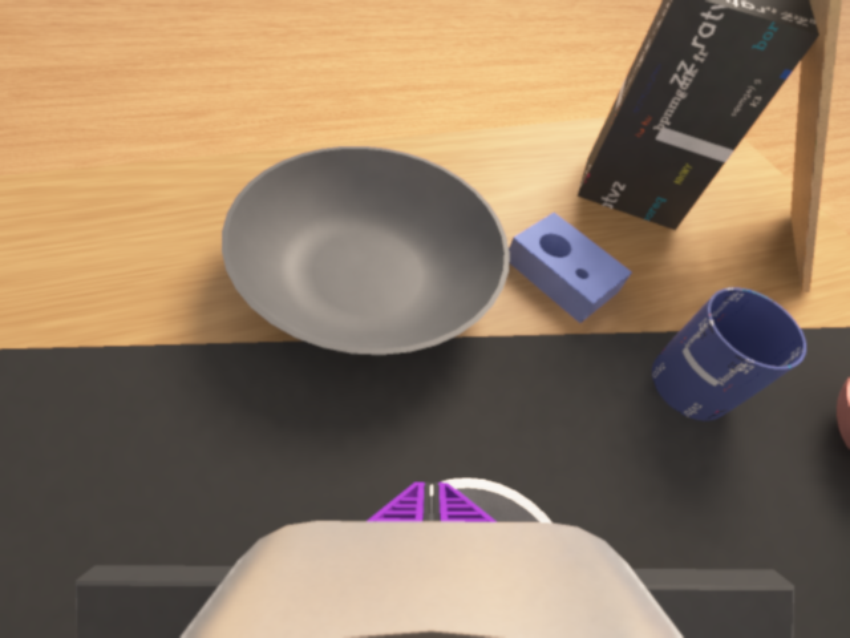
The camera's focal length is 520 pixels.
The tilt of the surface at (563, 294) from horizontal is 90 deg.
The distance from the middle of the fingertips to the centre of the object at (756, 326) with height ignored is 21 cm.
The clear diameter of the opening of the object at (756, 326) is 5 cm.
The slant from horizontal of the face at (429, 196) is 47 deg.
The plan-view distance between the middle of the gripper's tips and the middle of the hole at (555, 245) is 22 cm.
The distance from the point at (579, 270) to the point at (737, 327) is 10 cm.
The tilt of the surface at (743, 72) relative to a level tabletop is 90 deg.
